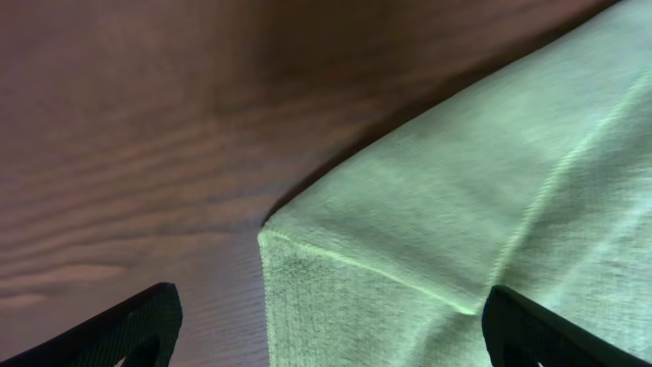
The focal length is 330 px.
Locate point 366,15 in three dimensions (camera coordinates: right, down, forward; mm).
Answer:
(20, -91, 177)

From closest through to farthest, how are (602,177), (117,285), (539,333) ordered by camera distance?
(539,333)
(602,177)
(117,285)

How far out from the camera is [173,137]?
0.195 meters

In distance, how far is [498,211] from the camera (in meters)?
0.184

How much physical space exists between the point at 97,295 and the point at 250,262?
0.106 meters

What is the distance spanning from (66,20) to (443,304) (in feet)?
0.907

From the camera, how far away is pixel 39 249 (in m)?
0.212

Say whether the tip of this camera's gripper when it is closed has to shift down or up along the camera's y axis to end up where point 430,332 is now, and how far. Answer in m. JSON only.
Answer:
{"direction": "down", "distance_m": 0.055}

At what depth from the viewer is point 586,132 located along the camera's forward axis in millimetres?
175

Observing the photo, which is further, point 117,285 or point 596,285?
point 117,285

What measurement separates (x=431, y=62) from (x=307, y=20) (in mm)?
71

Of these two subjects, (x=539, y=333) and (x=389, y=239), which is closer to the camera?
(x=539, y=333)

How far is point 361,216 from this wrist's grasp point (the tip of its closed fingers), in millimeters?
99

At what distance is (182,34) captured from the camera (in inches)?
7.35

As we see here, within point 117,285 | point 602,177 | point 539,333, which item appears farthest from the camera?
point 117,285

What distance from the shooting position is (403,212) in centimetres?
18.9

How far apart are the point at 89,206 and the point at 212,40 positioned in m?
0.129

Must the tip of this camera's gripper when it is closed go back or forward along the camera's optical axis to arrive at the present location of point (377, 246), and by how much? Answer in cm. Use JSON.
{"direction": "forward", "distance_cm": 9.8}

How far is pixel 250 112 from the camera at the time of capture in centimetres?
18.9

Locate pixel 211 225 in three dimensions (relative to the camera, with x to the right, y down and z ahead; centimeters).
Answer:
(-7.1, 2.5, 20.0)

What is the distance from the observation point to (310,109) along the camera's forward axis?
186mm

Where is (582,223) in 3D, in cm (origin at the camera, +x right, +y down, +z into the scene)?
(14.0, 2.2, 18.0)

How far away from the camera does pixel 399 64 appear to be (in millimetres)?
179

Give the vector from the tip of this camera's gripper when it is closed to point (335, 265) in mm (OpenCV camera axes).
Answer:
(5, 14, 102)

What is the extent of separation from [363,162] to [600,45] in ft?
0.446

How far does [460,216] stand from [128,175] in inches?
7.82

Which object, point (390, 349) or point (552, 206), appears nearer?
point (552, 206)
